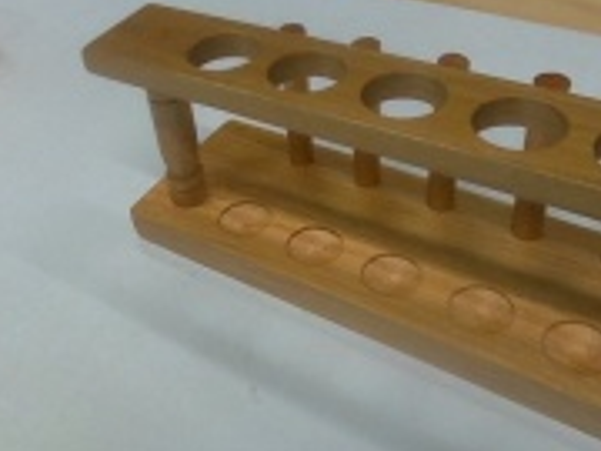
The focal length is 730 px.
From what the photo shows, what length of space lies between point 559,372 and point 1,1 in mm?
418

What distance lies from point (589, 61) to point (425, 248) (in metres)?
0.162

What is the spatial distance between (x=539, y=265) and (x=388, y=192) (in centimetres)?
6.0

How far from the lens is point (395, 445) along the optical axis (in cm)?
21.4

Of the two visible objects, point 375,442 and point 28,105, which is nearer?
point 375,442

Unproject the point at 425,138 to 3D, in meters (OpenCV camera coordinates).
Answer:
(0.030, -0.021, 0.180)

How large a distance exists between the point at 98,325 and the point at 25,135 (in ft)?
0.455

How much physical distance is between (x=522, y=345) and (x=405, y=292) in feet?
0.128

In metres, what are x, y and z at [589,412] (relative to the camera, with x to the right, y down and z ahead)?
(0.080, 0.052, 0.208)

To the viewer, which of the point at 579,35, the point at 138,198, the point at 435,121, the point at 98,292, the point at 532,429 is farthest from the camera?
the point at 579,35

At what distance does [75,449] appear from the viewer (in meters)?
0.220

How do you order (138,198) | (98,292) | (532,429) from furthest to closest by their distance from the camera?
(138,198)
(98,292)
(532,429)

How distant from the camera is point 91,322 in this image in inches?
10.13

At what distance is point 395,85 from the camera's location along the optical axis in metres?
0.204

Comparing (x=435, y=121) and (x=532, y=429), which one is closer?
(x=435, y=121)

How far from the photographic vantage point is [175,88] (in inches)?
8.54

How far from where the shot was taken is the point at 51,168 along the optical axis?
1.071 feet

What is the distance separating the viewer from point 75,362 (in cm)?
24.4

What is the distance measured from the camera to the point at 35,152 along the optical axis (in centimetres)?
33.8

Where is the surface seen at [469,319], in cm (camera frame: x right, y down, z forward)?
(5.1, 2.9, 22.8)

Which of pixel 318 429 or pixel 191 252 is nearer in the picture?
pixel 318 429

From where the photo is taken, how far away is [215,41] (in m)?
0.229

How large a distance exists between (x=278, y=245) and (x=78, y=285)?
3.13 inches
